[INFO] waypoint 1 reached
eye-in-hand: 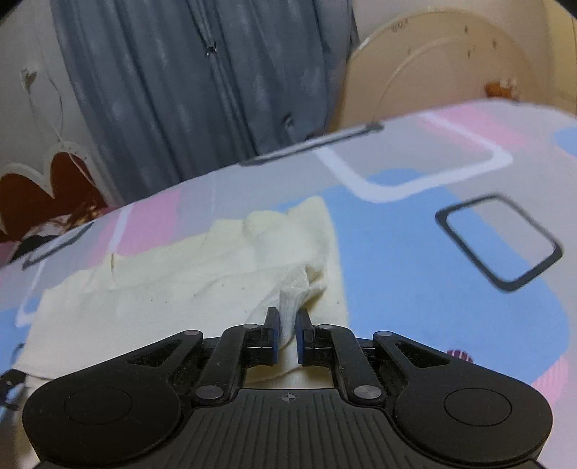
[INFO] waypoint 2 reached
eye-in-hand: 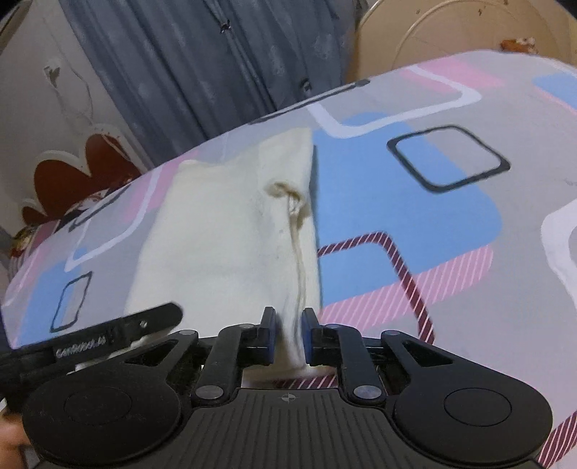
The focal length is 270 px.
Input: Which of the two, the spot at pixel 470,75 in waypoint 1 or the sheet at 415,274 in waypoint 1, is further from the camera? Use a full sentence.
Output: Of the spot at pixel 470,75 in waypoint 1 and the sheet at 415,274 in waypoint 1, the one with the larger depth is the spot at pixel 470,75 in waypoint 1.
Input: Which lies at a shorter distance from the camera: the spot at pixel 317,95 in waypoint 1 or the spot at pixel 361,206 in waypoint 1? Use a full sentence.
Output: Of the spot at pixel 317,95 in waypoint 1 and the spot at pixel 361,206 in waypoint 1, the camera is closer to the spot at pixel 361,206 in waypoint 1.
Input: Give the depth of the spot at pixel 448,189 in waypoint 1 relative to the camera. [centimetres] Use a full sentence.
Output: The range from the camera to the spot at pixel 448,189 in waypoint 1 is 25.1 centimeters.
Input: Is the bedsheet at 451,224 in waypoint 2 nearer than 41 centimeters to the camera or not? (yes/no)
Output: yes
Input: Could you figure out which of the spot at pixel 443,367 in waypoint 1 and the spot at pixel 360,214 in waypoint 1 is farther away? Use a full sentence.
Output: From the camera's viewpoint, the farther of the spot at pixel 443,367 in waypoint 1 and the spot at pixel 360,214 in waypoint 1 is the spot at pixel 360,214 in waypoint 1.
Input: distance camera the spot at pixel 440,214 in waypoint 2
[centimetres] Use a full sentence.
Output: The z-distance from the camera to the spot at pixel 440,214 in waypoint 2 is 19.2 centimeters.
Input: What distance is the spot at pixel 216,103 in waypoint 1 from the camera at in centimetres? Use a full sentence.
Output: The estimated depth of the spot at pixel 216,103 in waypoint 1 from the camera is 106.6 centimeters.
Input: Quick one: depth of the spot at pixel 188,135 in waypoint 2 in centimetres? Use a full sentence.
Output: Measured from the camera, the spot at pixel 188,135 in waypoint 2 is 122.8 centimeters away.
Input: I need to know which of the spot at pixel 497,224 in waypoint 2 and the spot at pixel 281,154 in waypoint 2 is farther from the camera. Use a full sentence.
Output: Of the pair the spot at pixel 497,224 in waypoint 2 and the spot at pixel 281,154 in waypoint 2, the one farther out is the spot at pixel 281,154 in waypoint 2.
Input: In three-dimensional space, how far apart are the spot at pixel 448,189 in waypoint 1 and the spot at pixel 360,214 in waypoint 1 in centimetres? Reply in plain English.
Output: Straight-line distance, the spot at pixel 448,189 in waypoint 1 to the spot at pixel 360,214 in waypoint 1: 10.8 centimeters.
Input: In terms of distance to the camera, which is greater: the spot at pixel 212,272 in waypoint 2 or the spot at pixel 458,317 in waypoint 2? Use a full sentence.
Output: Comparing the spot at pixel 458,317 in waypoint 2 and the spot at pixel 212,272 in waypoint 2, the more distant object is the spot at pixel 212,272 in waypoint 2.
